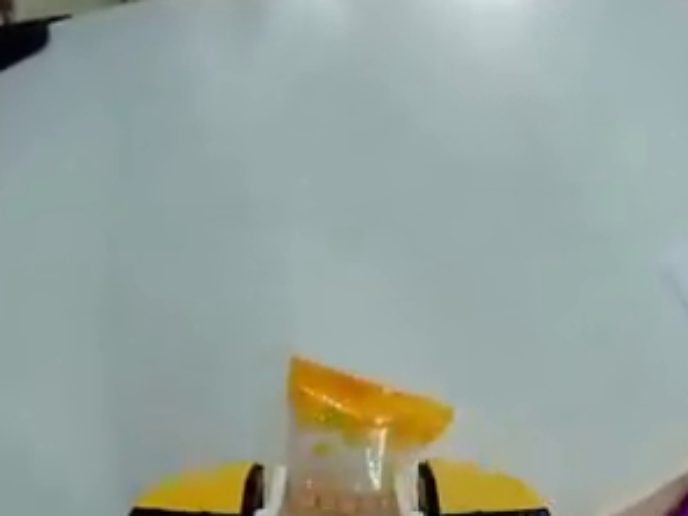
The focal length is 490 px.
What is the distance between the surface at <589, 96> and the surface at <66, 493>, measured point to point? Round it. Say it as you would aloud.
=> Forty-eight centimetres.
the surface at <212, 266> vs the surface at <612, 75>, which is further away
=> The surface at <612, 75>.
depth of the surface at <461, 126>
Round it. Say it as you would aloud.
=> Thirty-five centimetres.
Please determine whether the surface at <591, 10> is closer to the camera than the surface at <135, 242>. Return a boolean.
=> False
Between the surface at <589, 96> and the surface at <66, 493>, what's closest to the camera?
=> The surface at <66, 493>.
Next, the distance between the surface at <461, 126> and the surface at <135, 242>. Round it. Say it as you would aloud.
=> Twenty-four centimetres.
